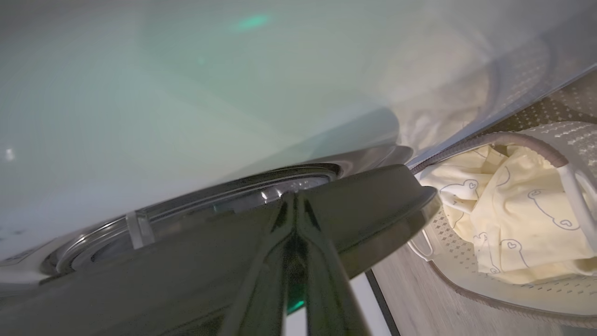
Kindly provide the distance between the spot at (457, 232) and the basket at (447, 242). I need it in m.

0.074

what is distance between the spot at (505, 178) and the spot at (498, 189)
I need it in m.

0.018

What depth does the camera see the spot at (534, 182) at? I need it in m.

0.269

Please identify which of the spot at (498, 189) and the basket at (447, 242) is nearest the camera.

spot at (498, 189)

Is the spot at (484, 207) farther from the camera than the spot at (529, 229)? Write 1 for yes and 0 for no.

1

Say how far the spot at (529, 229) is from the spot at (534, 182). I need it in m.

0.059

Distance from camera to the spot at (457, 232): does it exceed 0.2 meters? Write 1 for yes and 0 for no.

1

